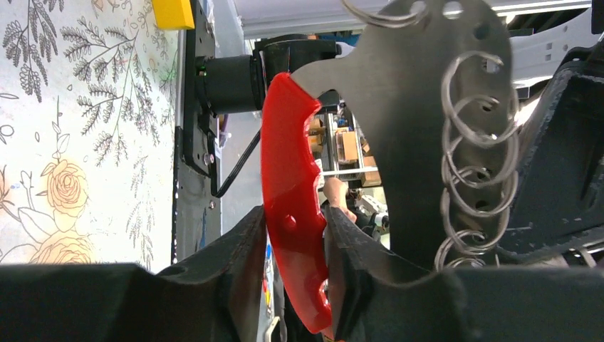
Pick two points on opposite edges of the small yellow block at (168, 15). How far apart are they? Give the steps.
Actual size ~ 3.3 cm
Edges: (154, 15), (192, 15)
Size in pixels = 192 - 154 = 38 px
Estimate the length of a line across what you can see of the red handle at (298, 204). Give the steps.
Actual size ~ 2.2 cm
Edges: (265, 206), (318, 203)
Size in pixels = sqrt((318 - 265)**2 + (206 - 203)**2) = 53 px
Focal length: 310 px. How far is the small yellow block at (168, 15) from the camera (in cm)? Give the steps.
Distance from the camera = focal length * actual size / size in pixels = 310 * 3.3 / 38 = 26.9 cm
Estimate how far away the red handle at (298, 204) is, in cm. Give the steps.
Distance from the camera = focal length * actual size / size in pixels = 310 * 2.2 / 53 = 12.9 cm
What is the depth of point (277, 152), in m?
0.121
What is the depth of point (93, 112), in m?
0.175
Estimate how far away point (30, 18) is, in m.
0.140
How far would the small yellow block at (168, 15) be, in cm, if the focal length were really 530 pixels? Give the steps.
Distance from the camera = focal length * actual size / size in pixels = 530 * 3.3 / 38 = 46.0 cm
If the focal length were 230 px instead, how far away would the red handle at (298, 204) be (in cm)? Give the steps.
Distance from the camera = focal length * actual size / size in pixels = 230 * 2.2 / 53 = 9.5 cm
